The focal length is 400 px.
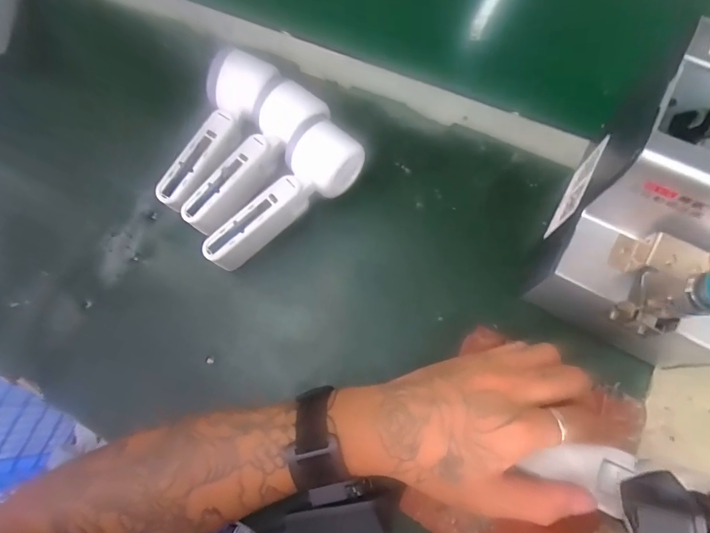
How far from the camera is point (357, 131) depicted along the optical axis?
39.9cm

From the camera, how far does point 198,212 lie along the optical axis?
0.35 m

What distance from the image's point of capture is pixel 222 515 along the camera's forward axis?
0.26 meters

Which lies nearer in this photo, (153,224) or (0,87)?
(153,224)

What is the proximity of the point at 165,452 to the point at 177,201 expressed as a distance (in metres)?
0.21

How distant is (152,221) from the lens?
0.39 meters

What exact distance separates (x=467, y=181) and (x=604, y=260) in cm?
15.0

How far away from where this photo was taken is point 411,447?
9.71 inches

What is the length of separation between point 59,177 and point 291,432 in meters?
0.65

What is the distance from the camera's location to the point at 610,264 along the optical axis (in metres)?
0.28

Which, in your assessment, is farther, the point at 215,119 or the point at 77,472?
the point at 215,119

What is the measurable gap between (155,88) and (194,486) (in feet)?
2.77

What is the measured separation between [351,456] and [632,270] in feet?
0.74

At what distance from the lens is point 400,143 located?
40.1 cm

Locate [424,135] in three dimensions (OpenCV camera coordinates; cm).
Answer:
(6.9, -13.1, 40.2)

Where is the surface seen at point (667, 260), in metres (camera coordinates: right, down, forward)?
(0.197, -0.004, 0.253)

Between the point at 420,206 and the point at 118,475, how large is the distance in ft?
1.04

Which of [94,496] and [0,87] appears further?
[0,87]

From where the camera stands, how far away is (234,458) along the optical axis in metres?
0.26

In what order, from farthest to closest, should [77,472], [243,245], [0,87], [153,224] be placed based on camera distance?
1. [0,87]
2. [153,224]
3. [243,245]
4. [77,472]

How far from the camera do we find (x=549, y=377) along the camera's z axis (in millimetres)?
245

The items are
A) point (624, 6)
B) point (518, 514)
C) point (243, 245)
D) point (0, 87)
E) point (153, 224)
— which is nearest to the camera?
point (518, 514)

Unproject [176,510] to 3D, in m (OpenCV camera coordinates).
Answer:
(-0.114, 0.156, 0.257)
